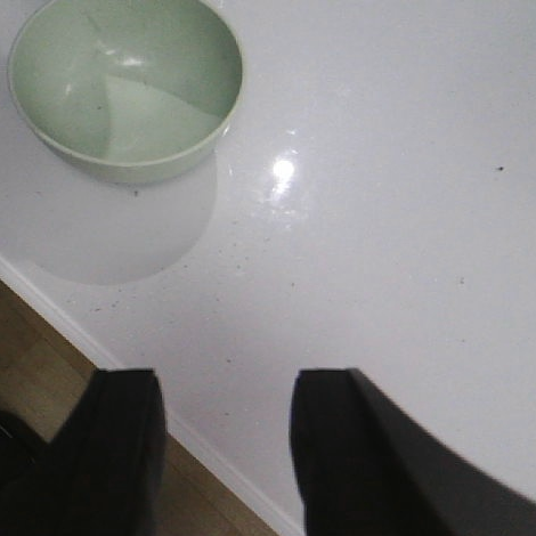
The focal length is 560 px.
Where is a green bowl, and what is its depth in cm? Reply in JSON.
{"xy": [124, 84], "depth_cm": 37.3}
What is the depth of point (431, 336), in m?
0.333
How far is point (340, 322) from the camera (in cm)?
33.3
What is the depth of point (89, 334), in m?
0.319
